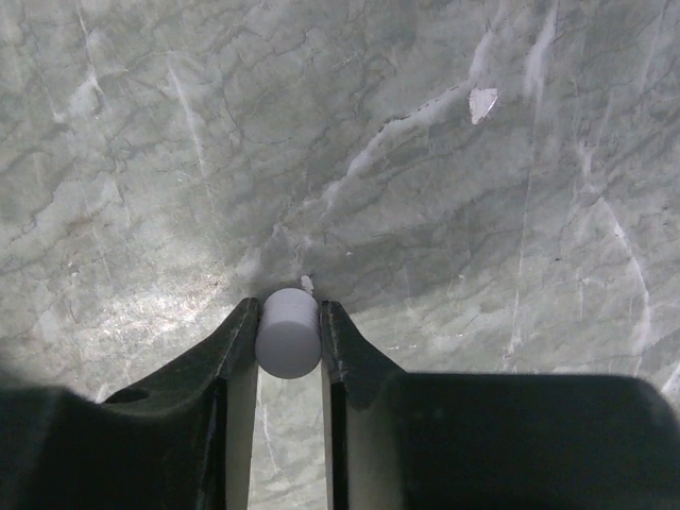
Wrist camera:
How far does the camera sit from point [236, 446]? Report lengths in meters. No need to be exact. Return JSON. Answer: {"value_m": 0.10}
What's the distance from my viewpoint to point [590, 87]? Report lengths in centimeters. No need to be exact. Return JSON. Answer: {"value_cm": 13}
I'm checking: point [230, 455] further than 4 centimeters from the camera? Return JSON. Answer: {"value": true}
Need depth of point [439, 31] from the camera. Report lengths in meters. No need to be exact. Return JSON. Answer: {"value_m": 0.12}
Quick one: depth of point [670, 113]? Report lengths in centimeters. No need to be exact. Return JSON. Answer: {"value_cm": 13}
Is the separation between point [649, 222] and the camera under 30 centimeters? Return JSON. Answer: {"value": true}
